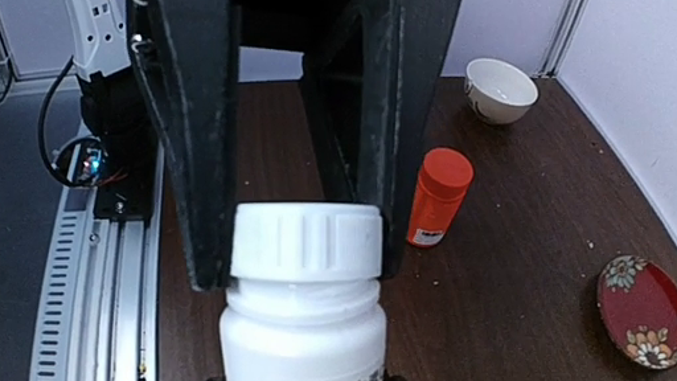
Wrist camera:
Suppose a toy car drives from the white bowl at x=493, y=80 straight to the photo's right side. Does it have to cross the middle of the photo? no
Suppose the cap at x=296, y=242 and the white bowl at x=493, y=80 traded containers that were each made to measure. Which would end up with spare room, the white bowl at x=493, y=80 or the cap at x=296, y=242? the cap
